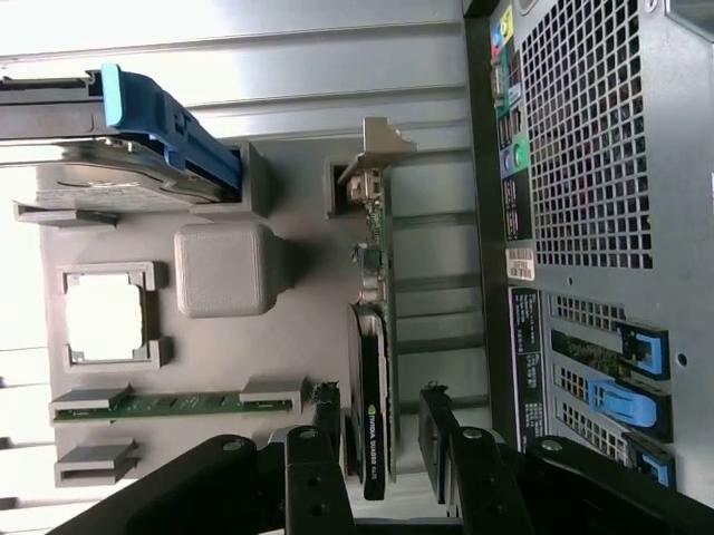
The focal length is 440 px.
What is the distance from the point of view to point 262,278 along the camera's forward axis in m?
0.13

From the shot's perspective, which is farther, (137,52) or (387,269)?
(137,52)

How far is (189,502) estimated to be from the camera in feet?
0.27

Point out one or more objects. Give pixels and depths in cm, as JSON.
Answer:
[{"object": "blue caddy", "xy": [169, 118], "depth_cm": 13.4}, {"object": "green memory stick", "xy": [169, 402], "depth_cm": 26.0}, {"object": "gpu", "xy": [373, 368], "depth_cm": 20.0}]

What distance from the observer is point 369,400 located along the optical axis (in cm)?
20.1

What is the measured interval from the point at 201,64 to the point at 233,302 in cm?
20.7

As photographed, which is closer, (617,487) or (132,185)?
(617,487)

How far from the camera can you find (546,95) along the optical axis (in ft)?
0.66

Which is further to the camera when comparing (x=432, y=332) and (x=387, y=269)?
(x=432, y=332)

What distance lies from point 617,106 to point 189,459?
0.17 metres

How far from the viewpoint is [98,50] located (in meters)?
0.27

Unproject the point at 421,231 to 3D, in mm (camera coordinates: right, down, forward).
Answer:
(41, -26, 278)

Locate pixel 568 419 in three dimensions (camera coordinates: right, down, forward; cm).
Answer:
(11.9, 8.2, 24.4)

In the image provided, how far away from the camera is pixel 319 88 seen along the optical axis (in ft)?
0.90

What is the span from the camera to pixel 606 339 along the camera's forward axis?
200 mm

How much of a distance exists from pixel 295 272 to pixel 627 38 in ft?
0.65

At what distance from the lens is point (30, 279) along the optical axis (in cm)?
27.6

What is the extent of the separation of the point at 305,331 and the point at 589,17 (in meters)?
0.21
